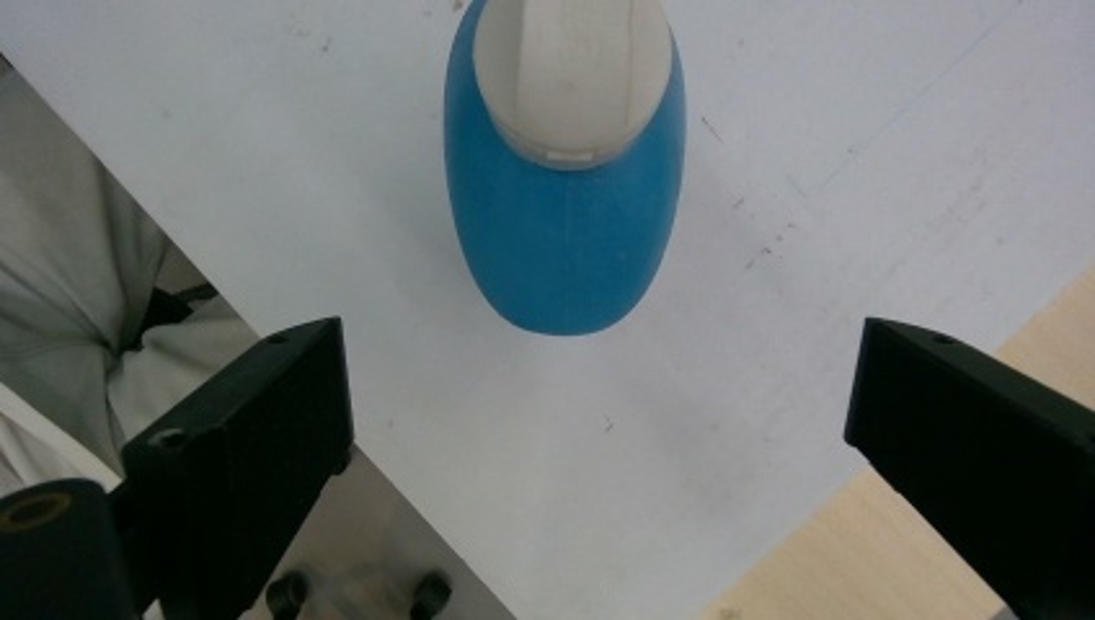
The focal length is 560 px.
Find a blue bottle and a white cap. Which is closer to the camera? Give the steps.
Blue bottle: at (564, 213), depth ≈ 11.3 cm
White cap: at (572, 55), depth ≈ 8.4 cm
Depths: 8.4 < 11.3
Answer: white cap
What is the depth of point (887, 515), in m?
0.29
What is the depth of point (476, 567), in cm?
28.5
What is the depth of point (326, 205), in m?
0.28
